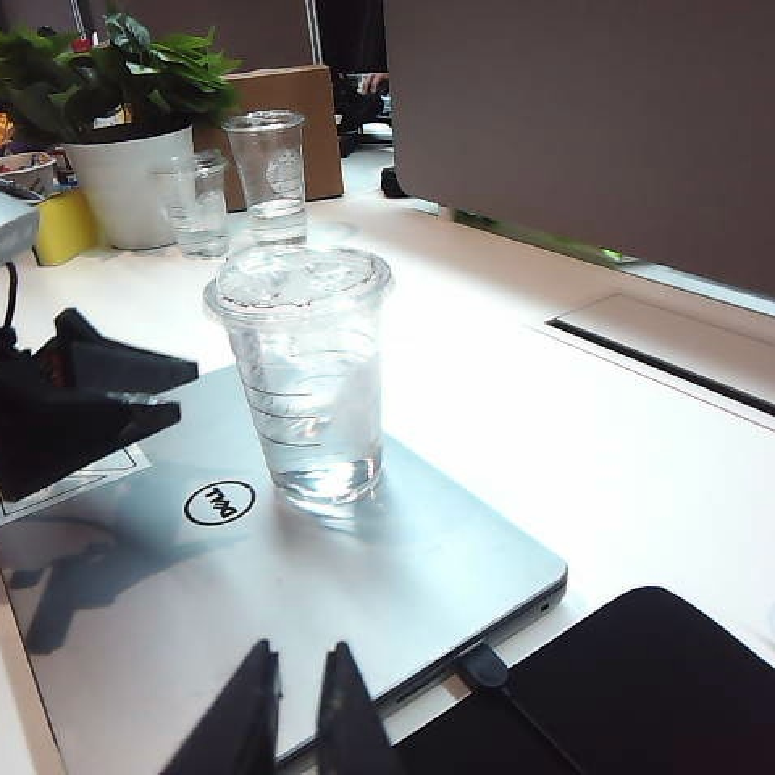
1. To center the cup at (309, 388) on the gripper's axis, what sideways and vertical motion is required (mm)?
Left 28 mm, down 110 mm.
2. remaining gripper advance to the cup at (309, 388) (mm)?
Roughly 247 mm.
